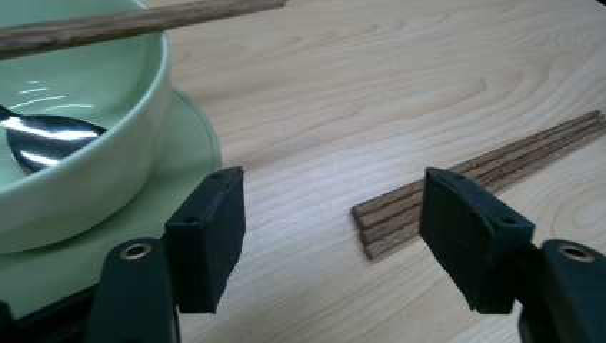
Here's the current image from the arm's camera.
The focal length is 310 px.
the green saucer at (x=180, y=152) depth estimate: 17.0 centimeters
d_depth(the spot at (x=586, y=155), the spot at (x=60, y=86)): 7.3 centimeters
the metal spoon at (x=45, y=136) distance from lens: 12.6 centimeters
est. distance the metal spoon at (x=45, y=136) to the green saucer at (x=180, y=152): 5.9 centimeters
